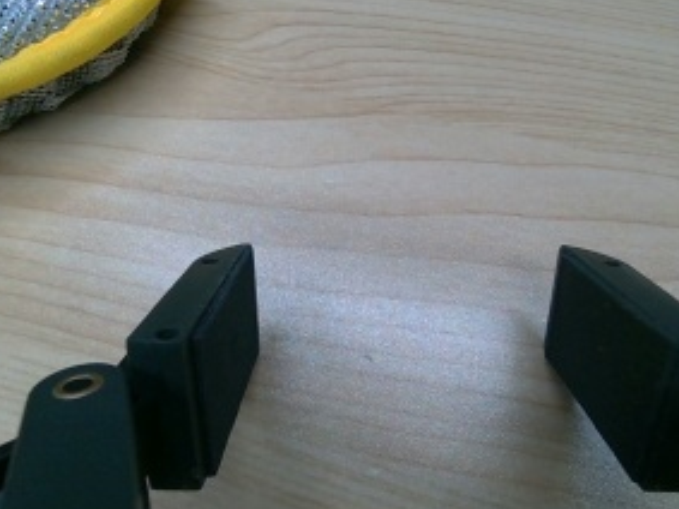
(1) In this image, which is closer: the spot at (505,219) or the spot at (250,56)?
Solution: the spot at (505,219)
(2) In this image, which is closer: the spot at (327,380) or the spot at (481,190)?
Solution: the spot at (327,380)
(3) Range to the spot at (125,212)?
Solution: 126 millimetres
